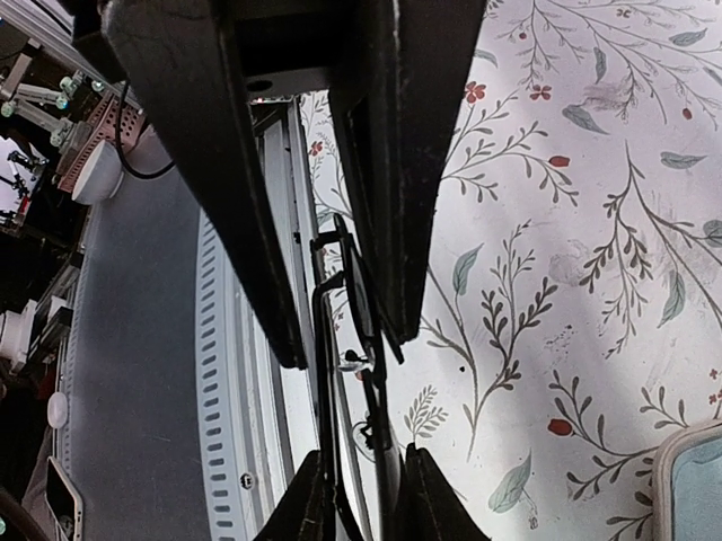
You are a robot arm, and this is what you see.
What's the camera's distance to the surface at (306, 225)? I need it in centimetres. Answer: 26.4 centimeters
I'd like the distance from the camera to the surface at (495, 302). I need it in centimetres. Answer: 17.6 centimeters
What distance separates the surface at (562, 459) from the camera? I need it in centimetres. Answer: 13.4 centimeters
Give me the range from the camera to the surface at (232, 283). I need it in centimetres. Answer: 28.3 centimeters
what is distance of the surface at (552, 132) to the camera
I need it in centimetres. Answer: 19.0 centimeters
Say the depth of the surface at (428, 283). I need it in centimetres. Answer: 20.0 centimeters
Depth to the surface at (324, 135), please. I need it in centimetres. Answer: 29.2 centimeters
